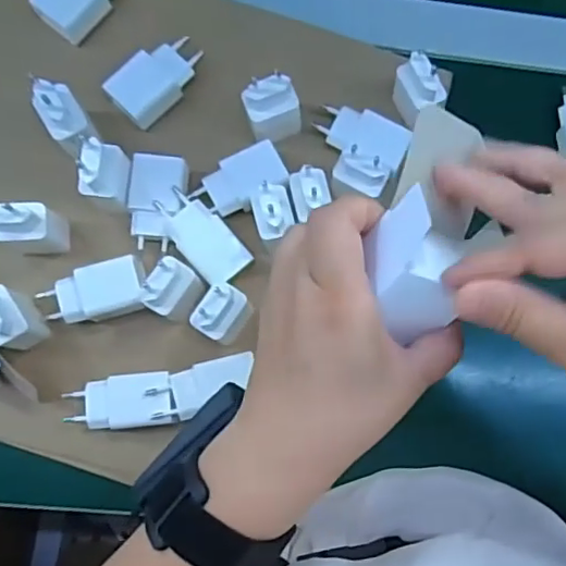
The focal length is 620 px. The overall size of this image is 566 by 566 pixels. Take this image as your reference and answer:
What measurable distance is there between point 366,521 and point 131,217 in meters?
0.297

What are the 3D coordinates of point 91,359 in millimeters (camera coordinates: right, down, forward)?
(-142, 61, 502)

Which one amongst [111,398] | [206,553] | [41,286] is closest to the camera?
[206,553]

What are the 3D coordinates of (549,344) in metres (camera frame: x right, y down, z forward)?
(0.102, 0.024, 0.224)

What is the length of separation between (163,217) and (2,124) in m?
0.261

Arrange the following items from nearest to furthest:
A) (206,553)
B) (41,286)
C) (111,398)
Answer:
(206,553) < (111,398) < (41,286)

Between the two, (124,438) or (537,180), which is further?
(124,438)

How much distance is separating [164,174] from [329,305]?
300 mm

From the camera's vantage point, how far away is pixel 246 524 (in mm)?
245

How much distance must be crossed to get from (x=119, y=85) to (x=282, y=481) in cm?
37.9

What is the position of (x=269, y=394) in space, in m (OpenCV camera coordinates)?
(-0.005, 0.047, 0.261)

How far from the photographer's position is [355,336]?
0.240m

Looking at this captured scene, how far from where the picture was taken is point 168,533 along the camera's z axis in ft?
0.844

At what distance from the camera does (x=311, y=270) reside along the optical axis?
0.819 feet

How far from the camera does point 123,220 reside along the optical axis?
51.2 cm

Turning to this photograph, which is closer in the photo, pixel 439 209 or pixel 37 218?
pixel 439 209

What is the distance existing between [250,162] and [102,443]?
24.2 cm

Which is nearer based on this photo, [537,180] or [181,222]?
[537,180]

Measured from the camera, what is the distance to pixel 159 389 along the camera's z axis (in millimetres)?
468

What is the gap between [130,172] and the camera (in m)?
0.512

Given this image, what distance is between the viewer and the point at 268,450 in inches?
9.95

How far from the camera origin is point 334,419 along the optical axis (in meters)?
0.242

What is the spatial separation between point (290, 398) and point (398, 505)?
0.142m
